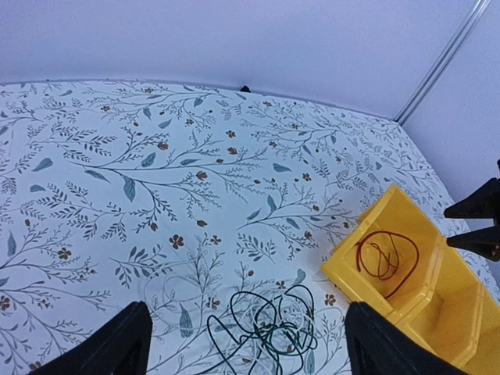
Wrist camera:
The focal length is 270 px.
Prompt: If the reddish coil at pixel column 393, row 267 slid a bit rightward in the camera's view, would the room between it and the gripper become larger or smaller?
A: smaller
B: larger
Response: B: larger

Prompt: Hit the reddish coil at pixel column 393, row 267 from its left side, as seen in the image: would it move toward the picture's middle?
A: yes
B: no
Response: B: no

